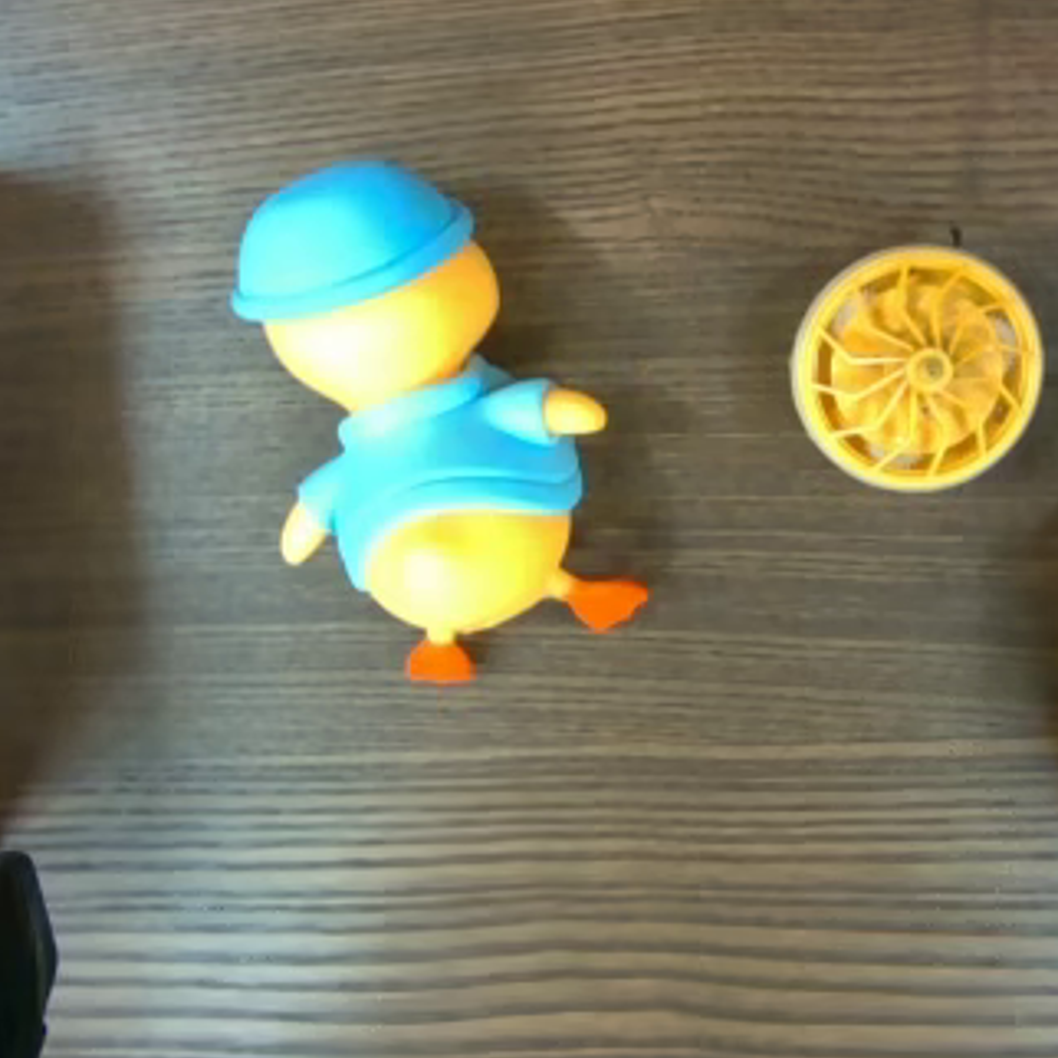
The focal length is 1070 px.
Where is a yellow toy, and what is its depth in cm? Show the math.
Location: (445, 501)
Endpoints: (369, 161), (477, 629)
Apparent size = √((477 − 369)² + (629 − 161)²) = 480 px
Physical size ≈ 10.0 cm
Depth = focal length × physical size ÷ apparent size = 1070 × 10.0 ÷ 480 = 22.3 cm
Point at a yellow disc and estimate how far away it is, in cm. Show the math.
Location: (918, 336)
Endpoints: (793, 369), (1039, 369)
Apparent size = 1039 − 793 = 246 px
Physical size ≈ 5.1 cm
Depth = focal length × physical size ÷ apparent size = 1070 × 5.1 ÷ 246 = 22.2 cm
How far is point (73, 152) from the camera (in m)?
0.27
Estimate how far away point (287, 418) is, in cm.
26.7
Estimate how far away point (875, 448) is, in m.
0.23
